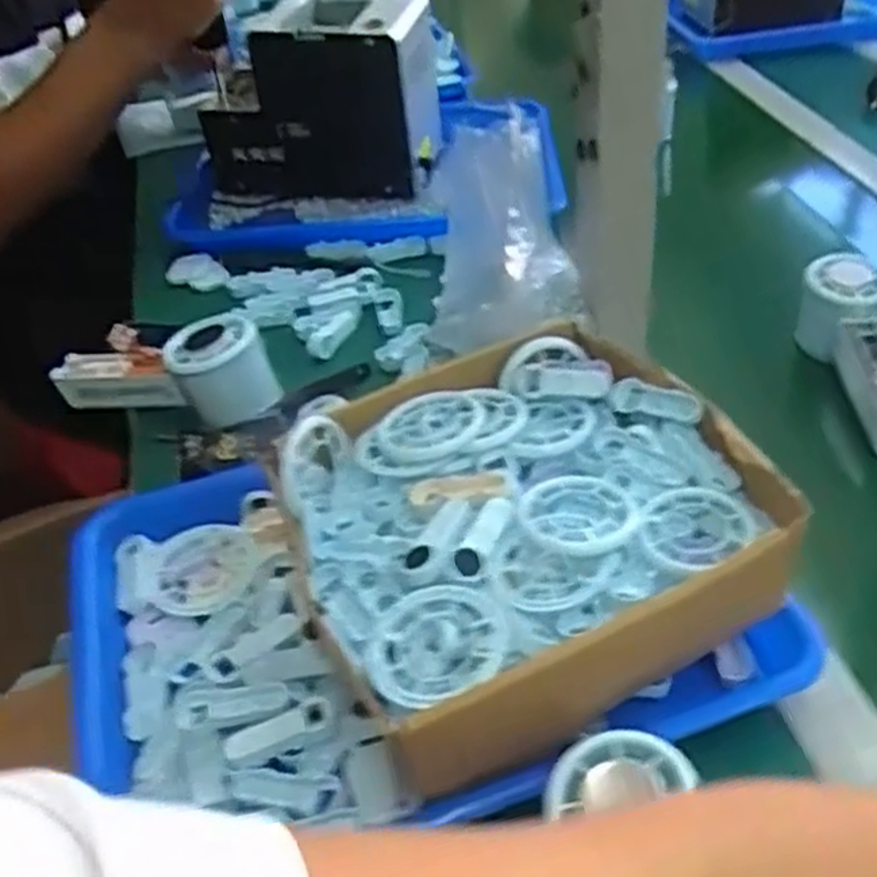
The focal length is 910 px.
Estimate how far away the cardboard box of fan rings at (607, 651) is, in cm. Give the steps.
Edge pixels: (333, 662), (737, 426)
True span ≈ 23.4 cm
Span in pixels = √((737 - 333)² + (662 - 426)²) = 468 px
Depth = focal length × true span / span in pixels = 910 × 23.4 / 468 = 45.5 cm
